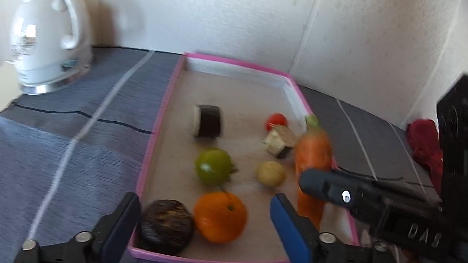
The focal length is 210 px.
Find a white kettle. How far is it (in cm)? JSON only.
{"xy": [51, 32], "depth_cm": 19.9}
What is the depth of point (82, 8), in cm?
18.5
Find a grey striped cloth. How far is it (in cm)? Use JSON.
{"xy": [28, 145], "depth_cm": 17.4}
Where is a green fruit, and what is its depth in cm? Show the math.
Position in the image: (214, 166)
Opposite edges: (207, 149), (221, 183)
Size in the image = √((221 − 207)² + (183 − 149)²) = 37 px
Real size ≈ 3.1 cm
Distance = focal length × real size ÷ size in the image = 210 × 3.1 ÷ 37 = 17.6 cm
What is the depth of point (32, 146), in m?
0.174
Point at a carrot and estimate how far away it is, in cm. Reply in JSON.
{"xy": [313, 153], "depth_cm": 13.2}
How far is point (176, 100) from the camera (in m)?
0.265
